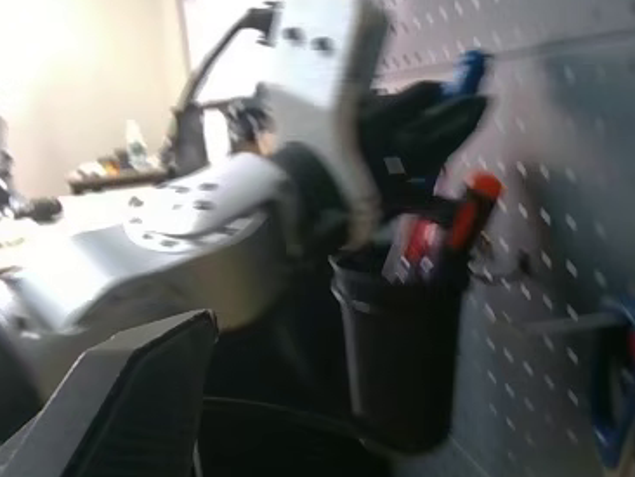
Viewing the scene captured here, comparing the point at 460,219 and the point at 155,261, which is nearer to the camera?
the point at 155,261

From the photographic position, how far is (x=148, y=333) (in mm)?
94

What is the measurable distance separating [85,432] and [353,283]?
314mm

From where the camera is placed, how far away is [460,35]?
0.460 m

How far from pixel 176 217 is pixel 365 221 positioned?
0.091 meters

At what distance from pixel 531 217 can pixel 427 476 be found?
0.347 m

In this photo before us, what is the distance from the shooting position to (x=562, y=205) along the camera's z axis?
368 millimetres

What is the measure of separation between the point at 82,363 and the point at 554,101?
1.077ft

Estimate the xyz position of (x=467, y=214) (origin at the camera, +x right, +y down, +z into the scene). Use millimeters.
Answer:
(83, -13, 372)

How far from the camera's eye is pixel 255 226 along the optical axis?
27.9 centimetres

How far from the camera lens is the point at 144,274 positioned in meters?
0.252

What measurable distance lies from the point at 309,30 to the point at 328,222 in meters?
0.084

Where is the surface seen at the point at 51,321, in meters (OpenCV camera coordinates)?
(-0.092, 0.029, 0.248)

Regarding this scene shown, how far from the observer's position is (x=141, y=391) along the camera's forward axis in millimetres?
80

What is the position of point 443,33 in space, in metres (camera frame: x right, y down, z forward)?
(0.090, -0.146, 0.487)

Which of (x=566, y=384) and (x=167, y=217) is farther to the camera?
(x=566, y=384)

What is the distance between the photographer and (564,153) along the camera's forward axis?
14.11 inches

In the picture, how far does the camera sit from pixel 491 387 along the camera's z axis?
473mm

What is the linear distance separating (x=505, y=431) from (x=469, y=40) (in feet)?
0.875

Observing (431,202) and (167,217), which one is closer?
(167,217)

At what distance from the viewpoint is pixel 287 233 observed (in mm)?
298
